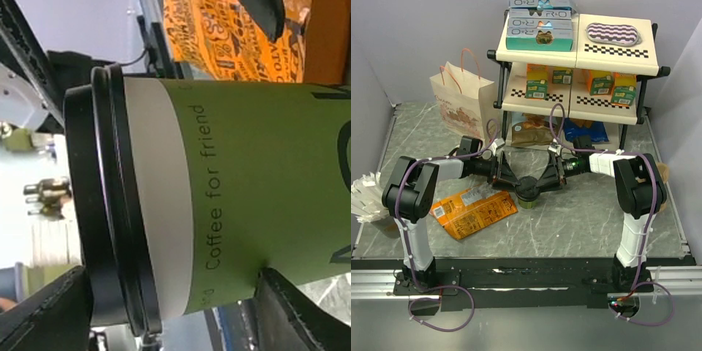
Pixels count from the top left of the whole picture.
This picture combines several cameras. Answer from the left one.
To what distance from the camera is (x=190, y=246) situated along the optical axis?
12.7 centimetres

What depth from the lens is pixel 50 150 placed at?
3.281 meters

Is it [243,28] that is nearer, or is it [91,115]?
[91,115]

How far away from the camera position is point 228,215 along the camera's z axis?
0.129 metres

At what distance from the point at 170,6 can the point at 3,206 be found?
2.908 metres

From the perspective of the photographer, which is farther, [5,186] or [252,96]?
[5,186]

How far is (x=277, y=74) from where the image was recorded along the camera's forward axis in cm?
26.1

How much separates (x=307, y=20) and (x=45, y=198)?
2.868 metres

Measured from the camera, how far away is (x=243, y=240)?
0.132 m

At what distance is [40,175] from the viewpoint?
10.536 feet

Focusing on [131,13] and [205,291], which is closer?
[205,291]

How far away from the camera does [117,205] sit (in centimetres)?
12.3

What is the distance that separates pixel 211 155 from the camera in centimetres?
12.9

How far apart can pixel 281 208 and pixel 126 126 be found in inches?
1.85

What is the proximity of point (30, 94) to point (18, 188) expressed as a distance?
9.129 ft

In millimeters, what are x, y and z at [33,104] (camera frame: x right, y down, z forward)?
(-141, -69, 503)

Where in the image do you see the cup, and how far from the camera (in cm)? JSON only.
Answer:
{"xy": [284, 194], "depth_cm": 13.4}

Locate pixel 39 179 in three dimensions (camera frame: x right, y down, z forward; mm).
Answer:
(-865, 28, 3198)
